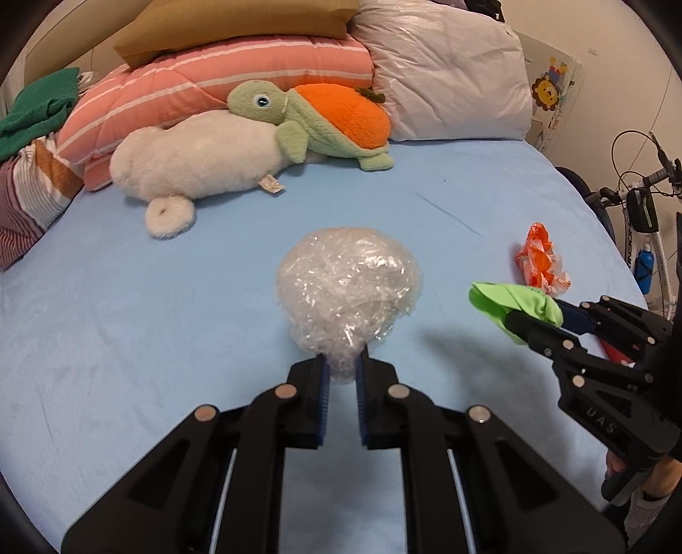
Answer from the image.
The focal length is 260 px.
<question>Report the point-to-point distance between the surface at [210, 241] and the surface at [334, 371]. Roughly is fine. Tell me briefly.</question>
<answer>It comes to 244 mm.</answer>
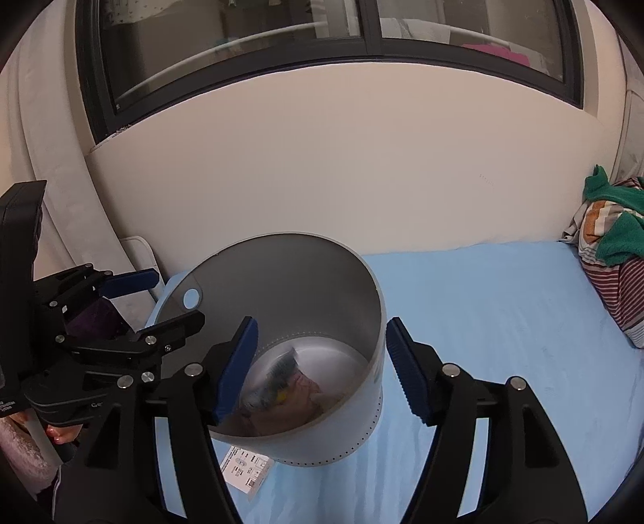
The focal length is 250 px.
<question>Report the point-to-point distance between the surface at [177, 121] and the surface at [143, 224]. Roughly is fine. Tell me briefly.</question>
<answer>It comes to 367 mm.</answer>
